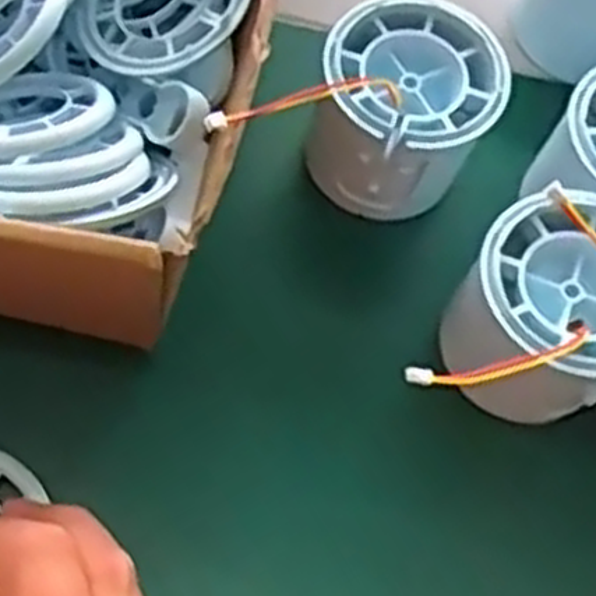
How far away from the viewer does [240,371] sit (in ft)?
1.16

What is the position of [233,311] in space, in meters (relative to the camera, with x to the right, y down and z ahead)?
(-0.021, 0.004, 0.351)

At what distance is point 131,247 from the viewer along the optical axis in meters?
0.27

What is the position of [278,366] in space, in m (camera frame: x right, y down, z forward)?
(-0.007, 0.022, 0.355)

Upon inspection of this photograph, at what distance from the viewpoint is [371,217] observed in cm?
36.2

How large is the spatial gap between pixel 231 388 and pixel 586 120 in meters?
0.14

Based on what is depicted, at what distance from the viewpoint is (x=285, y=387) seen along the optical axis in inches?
14.05

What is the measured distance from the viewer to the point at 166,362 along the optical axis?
1.137 ft

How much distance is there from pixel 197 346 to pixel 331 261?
0.179 feet

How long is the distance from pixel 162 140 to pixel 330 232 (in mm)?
75

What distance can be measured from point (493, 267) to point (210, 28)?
10.8cm

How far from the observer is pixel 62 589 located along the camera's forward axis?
254 mm

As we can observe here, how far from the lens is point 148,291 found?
281 millimetres

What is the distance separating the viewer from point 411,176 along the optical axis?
1.103 ft

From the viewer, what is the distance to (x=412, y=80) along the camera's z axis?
1.098 ft

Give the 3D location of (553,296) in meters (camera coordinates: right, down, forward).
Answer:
(0.071, -0.001, 0.314)
